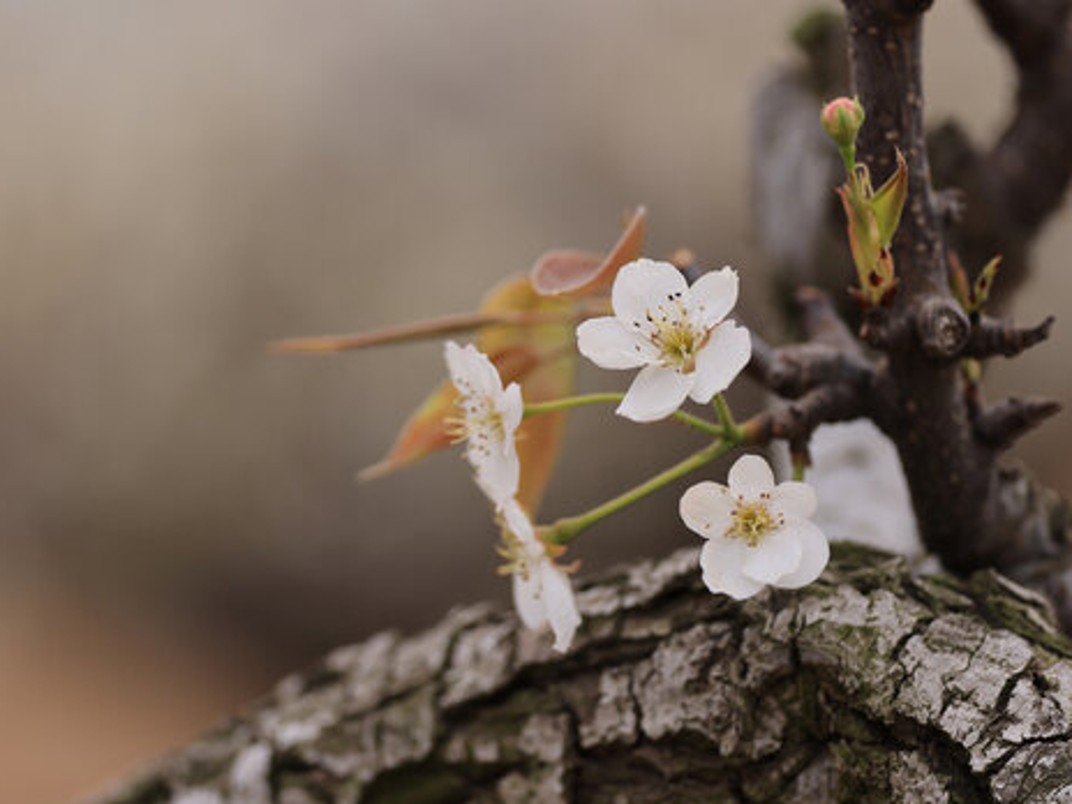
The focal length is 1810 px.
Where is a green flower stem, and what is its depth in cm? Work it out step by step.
Pixel: (615, 400)
Edge pixels: (525, 405), (721, 428)
Span in pixels = √((721 − 525)² + (428 − 405)²) = 197 px
True span ≈ 3.8 cm
Depth = focal length × true span / span in pixels = 1810 × 3.8 / 197 = 34.9 cm
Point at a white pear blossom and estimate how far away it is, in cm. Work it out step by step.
Pixel: (668, 338)
Edge pixels: (585, 356), (733, 322)
Span in pixels = √((733 − 585)² + (356 − 322)²) = 152 px
True span ≈ 2.8 cm
Depth = focal length × true span / span in pixels = 1810 × 2.8 / 152 = 33.3 cm
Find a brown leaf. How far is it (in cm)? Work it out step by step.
Pixel: (587, 264)
Edge pixels: (537, 289), (643, 236)
Span in pixels = √((643 − 537)² + (289 − 236)²) = 119 px
True span ≈ 2.5 cm
Depth = focal length × true span / span in pixels = 1810 × 2.5 / 119 = 38.0 cm
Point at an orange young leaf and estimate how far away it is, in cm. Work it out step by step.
Pixel: (417, 331)
Edge pixels: (271, 347), (569, 310)
Span in pixels = √((569 − 271)² + (347 − 310)²) = 300 px
True span ≈ 6.8 cm
Depth = focal length × true span / span in pixels = 1810 × 6.8 / 300 = 41.0 cm
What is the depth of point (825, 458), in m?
0.48
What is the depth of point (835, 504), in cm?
45.6
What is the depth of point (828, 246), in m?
0.54
